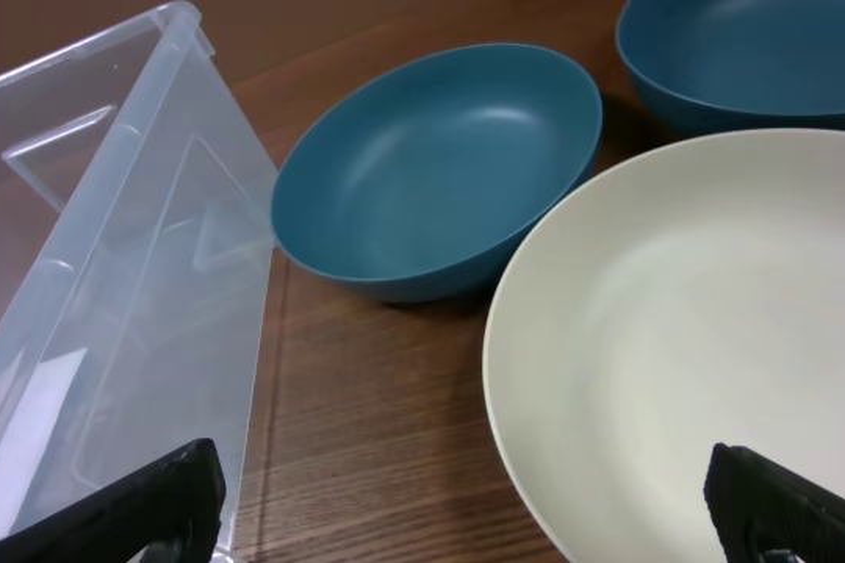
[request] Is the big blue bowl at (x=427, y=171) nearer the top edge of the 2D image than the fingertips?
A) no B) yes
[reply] B) yes
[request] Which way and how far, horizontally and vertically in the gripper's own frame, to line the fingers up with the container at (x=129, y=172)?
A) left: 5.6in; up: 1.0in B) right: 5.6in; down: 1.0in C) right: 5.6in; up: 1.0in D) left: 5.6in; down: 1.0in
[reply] A) left: 5.6in; up: 1.0in
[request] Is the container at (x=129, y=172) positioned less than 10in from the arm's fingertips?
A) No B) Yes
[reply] B) Yes
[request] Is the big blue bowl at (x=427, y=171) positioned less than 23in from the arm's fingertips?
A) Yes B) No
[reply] A) Yes
